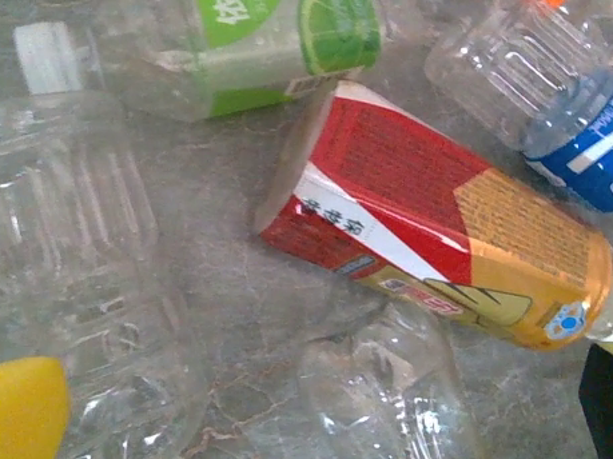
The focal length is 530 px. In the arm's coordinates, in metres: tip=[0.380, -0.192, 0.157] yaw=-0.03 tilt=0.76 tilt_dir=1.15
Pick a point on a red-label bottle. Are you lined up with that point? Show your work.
Red-label bottle: pixel (429, 216)
Spot straight below the gripper: (213, 333)
Gap right in the picture ≈ 0.068 m
Gap up in the picture ≈ 0.043 m
Picture right, in the arm's axes = (cos(yaw), sin(yaw)) = (cos(-0.03), sin(-0.03)) = (1.000, -0.030)
Picture up, in the arm's axes = (-sin(yaw), cos(yaw)) = (0.030, 1.000)
Move = gap right · picture right + gap up · picture up = 0.068 · (1.000, -0.030) + 0.043 · (0.030, 1.000) = (0.069, 0.041) m
Goal = tip + move = (0.380, -0.192) + (0.069, 0.041) = (0.449, -0.151) m
Length of the move = √(0.069² + 0.041²) = 0.080 m
Lined up (within 0.02 m)? 0.080 ≥ 0.02, so no
